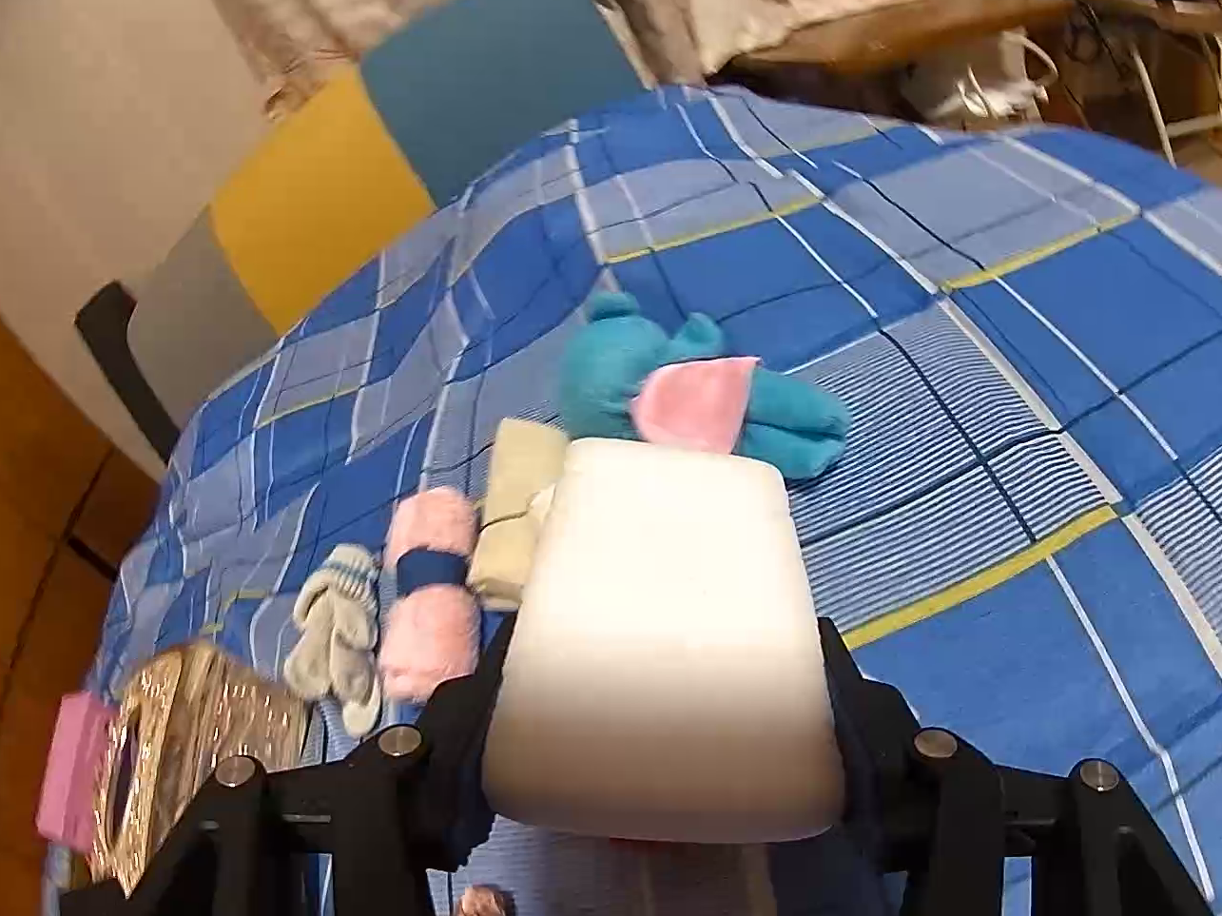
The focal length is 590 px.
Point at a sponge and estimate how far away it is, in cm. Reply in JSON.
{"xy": [667, 645], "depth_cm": 9.5}
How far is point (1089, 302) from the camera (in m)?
0.237
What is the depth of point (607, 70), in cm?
74.1
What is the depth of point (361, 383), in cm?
61.6
